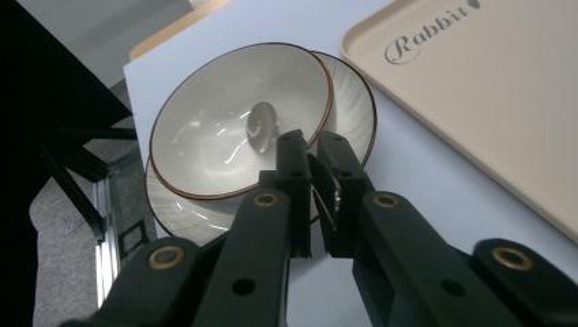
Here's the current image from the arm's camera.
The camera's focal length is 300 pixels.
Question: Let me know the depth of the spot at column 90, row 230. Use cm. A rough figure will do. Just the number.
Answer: 120

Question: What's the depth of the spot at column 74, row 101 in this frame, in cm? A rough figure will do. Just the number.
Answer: 111

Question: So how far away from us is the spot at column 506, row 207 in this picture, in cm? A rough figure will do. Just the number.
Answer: 17

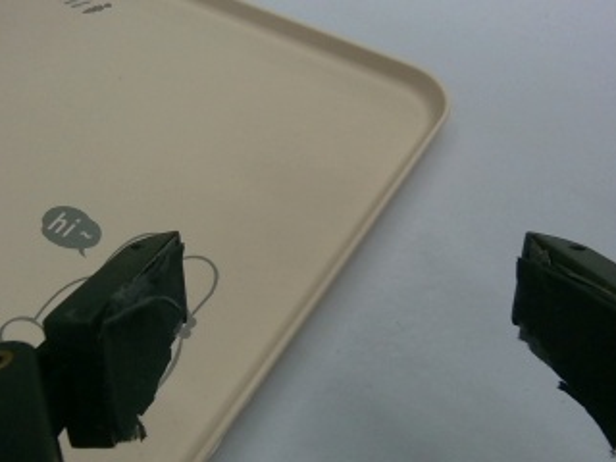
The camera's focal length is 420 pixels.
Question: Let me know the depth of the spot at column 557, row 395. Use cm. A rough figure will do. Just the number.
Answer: 15

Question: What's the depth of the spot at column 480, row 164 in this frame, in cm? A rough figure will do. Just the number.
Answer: 21

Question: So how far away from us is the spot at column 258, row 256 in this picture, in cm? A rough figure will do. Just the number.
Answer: 18

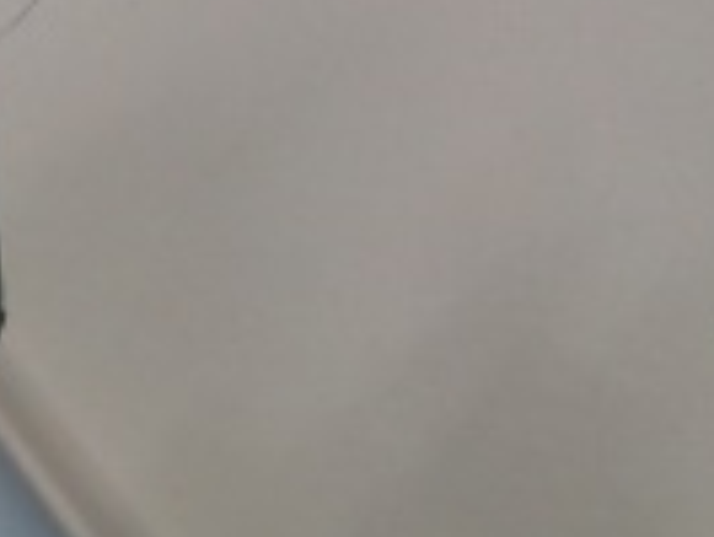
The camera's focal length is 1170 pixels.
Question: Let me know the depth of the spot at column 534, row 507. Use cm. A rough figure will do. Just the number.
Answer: 17

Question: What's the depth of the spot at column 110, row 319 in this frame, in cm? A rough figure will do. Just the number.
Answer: 18

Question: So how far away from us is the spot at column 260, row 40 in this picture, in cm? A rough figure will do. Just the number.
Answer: 21

